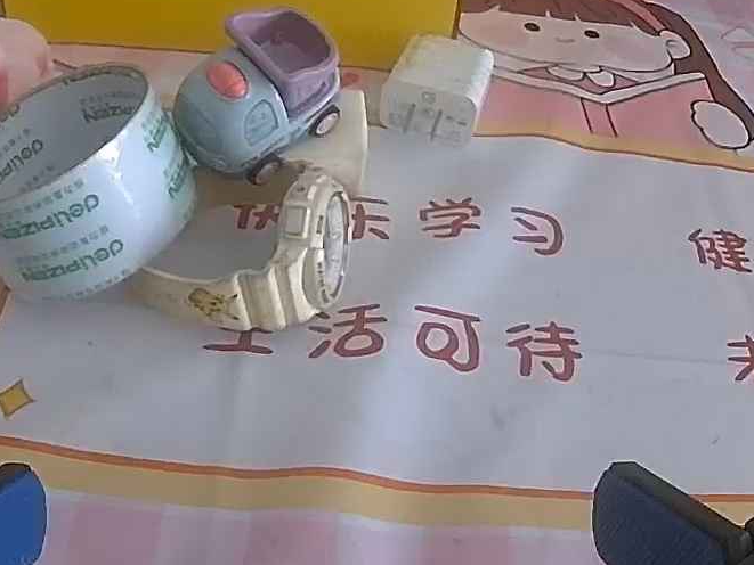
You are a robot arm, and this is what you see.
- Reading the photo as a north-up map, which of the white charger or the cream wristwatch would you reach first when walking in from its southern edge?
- The cream wristwatch.
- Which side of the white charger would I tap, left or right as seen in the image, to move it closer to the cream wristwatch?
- Right.
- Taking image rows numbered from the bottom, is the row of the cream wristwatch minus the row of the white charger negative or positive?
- Negative.
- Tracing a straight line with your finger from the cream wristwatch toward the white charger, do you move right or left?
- Right.
